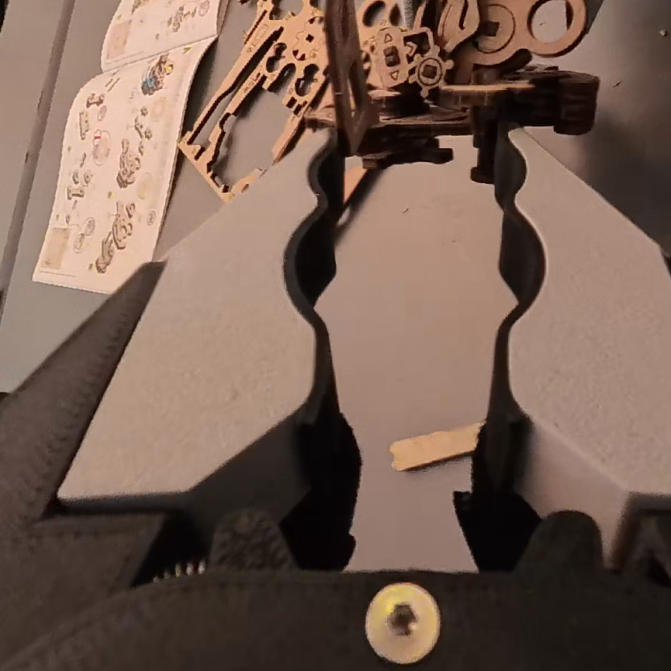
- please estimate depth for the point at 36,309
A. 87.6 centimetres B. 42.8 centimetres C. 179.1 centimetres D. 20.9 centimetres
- B
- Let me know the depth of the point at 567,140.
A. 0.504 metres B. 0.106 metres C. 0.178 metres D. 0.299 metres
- C
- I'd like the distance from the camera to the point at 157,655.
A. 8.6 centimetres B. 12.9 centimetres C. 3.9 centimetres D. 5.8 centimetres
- D
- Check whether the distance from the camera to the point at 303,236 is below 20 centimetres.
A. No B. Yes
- B
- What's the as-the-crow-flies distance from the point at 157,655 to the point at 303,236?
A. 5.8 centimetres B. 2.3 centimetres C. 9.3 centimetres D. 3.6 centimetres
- A
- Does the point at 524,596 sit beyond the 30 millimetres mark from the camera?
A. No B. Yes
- B
